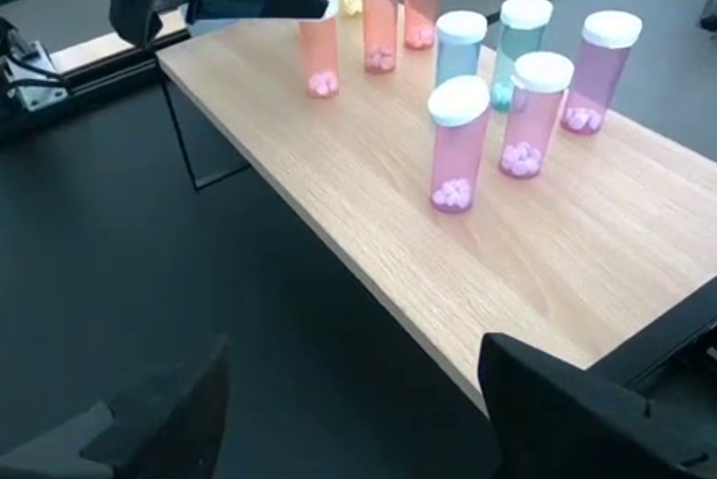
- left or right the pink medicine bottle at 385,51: right
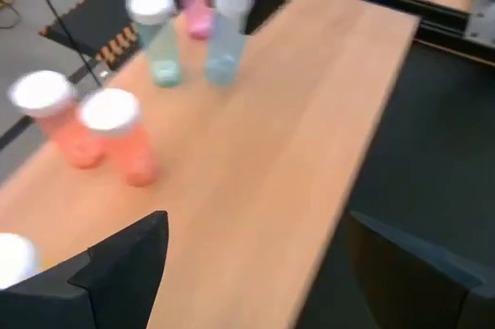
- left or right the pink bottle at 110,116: left
